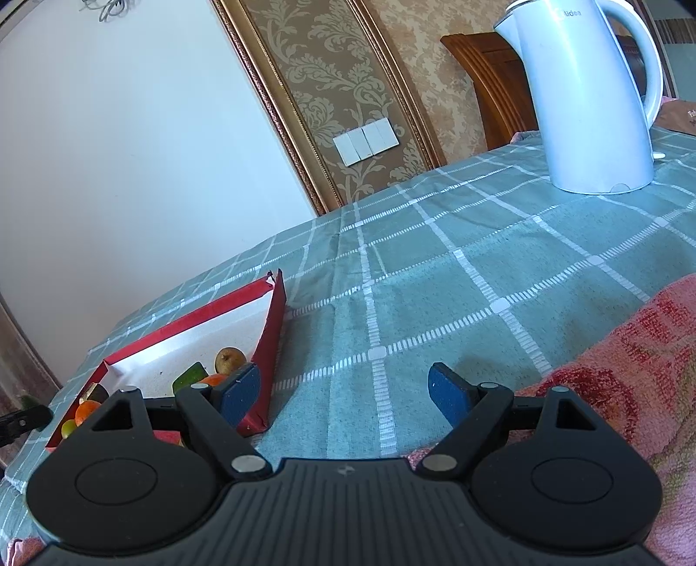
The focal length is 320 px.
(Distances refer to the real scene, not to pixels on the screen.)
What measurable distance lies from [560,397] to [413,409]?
0.097 metres

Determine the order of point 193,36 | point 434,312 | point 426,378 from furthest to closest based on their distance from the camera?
point 193,36, point 434,312, point 426,378

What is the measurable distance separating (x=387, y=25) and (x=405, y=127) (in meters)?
0.378

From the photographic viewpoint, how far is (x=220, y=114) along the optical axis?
31.25 inches

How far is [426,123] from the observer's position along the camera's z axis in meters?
0.873

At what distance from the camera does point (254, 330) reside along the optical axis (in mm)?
324

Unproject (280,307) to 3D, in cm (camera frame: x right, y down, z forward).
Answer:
(-6.1, 1.6, 30.5)

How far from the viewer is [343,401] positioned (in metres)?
0.192

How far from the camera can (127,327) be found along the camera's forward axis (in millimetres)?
646

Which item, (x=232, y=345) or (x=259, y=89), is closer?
(x=232, y=345)

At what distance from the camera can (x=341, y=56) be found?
74.0 cm

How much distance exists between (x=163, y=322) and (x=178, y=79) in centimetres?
72.5

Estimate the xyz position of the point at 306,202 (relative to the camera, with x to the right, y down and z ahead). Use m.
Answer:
(-0.113, -0.261, 0.938)

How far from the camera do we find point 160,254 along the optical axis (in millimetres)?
879

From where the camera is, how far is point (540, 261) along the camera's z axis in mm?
217

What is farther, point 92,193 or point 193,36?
point 92,193

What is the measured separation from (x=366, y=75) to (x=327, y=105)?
0.152 metres

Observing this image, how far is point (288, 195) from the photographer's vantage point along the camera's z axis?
92.2cm

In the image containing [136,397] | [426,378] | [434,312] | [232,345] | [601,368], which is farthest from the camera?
[232,345]

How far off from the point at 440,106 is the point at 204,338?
0.967 metres

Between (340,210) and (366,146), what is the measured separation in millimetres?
329

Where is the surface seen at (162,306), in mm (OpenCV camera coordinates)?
(-405, 35, 644)

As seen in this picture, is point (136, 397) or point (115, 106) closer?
point (136, 397)
